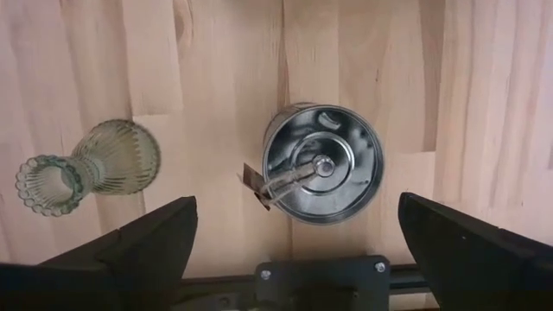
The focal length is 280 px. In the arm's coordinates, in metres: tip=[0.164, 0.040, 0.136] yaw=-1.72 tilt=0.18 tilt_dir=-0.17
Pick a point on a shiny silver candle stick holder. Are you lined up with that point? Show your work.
Shiny silver candle stick holder: at (322, 164)
Spot straight below the gripper: (291, 170)
Gap right in the image ~ 0.019 m
Gap up in the image ~ 0.004 m
Image right, in the arm's axes = (cos(yaw), sin(yaw)) = (cos(-1.72), sin(-1.72)) = (-0.149, -0.989)
Image up, in the arm's axes = (-sin(yaw), cos(yaw)) = (0.989, -0.149)
Move = gap right * image right + gap up * image up = 0.019 * (-0.149, -0.989) + 0.004 * (0.989, -0.149) = (0.001, -0.019) m
Goal = tip + move = (0.164, 0.040) + (0.001, -0.019) = (0.165, 0.021) m
Length of the move = sqrt(0.001**2 + (-0.019)**2) = 0.019 m
Lined up (within 0.02 m)? 0.019 < 0.02, so yes
